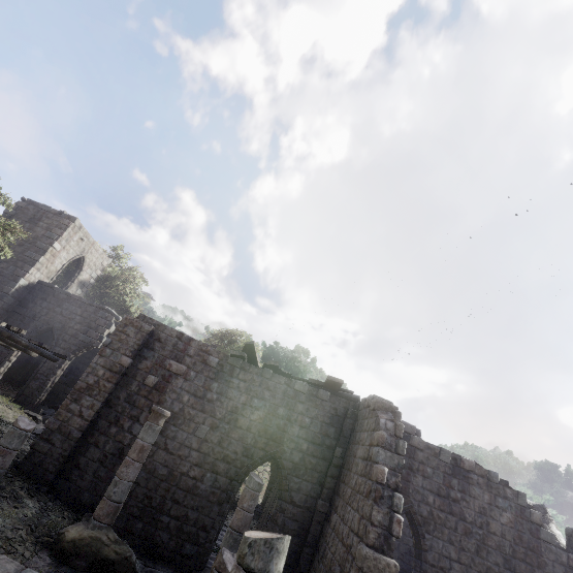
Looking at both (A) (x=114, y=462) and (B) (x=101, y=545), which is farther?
(A) (x=114, y=462)

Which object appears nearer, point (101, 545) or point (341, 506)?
point (101, 545)

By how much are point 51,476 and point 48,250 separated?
15090mm

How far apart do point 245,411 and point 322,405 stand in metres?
3.13

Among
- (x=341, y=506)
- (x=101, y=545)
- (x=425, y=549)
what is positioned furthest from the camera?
(x=425, y=549)

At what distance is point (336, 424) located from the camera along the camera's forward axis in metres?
13.3

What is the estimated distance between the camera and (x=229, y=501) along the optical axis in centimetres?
1205

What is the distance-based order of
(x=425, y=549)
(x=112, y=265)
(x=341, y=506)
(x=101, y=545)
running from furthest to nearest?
(x=112, y=265) → (x=425, y=549) → (x=341, y=506) → (x=101, y=545)

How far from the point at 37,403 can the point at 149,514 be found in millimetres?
11762

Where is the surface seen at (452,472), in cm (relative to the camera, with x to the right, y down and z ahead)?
(647, 722, 1291)

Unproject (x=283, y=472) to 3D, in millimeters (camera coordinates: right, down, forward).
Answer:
(-94, 6889, 12491)

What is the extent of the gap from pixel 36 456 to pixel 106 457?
226 centimetres

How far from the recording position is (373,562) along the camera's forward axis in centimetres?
718

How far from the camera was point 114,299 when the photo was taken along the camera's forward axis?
95.5 feet

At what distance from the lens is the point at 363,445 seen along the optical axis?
34.6 feet

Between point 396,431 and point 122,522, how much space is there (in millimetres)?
9686

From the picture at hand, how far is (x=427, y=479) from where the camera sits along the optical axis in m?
12.7

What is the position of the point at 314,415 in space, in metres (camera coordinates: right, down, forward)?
(1.14, 5.19, 13.43)

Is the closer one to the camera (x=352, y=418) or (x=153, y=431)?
(x=153, y=431)

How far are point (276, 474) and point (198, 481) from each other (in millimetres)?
10057

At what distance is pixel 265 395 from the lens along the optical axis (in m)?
13.6

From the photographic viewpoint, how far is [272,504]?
501 inches

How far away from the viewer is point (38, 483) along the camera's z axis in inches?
455
